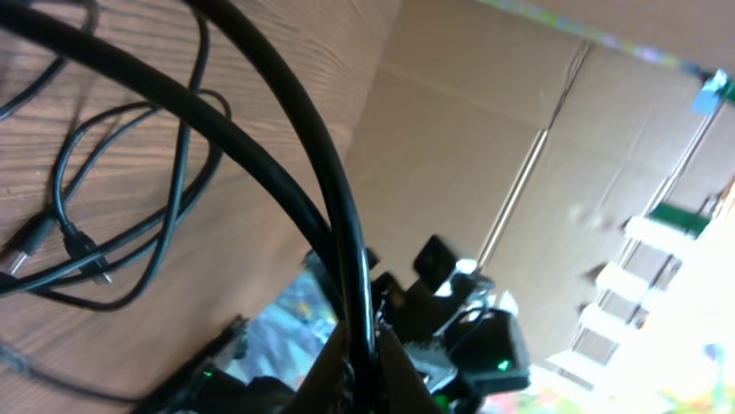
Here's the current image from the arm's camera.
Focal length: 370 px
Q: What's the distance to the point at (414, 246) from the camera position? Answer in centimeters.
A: 101.4 cm
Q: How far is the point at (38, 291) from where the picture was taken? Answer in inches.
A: 10.2 in
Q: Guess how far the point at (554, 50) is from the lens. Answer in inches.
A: 34.0 in
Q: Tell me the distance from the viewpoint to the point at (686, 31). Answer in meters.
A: 0.690 m
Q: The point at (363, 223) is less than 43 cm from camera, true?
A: no
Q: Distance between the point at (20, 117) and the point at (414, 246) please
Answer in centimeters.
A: 88.2 cm
